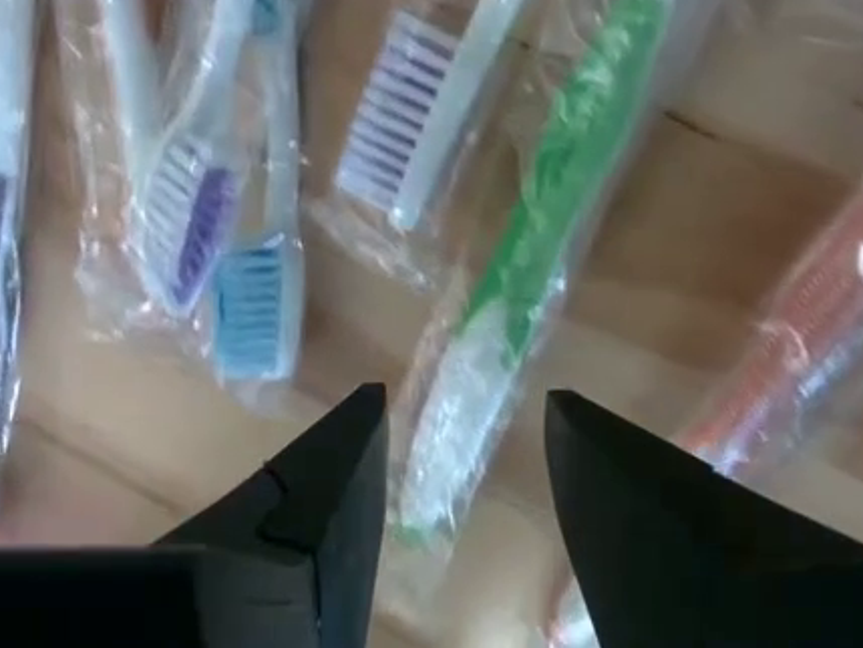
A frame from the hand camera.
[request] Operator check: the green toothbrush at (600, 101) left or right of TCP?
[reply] right
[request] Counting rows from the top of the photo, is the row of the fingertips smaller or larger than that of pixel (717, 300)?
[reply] larger
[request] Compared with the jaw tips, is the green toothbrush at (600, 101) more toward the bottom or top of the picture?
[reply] top
